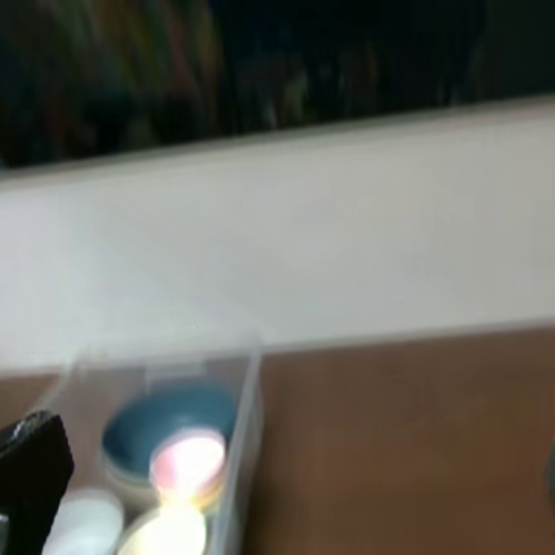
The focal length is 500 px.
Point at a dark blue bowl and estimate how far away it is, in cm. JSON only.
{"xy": [193, 406], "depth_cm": 68.8}
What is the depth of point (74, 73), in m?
0.805
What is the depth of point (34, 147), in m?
0.850
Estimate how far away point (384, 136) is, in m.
0.799
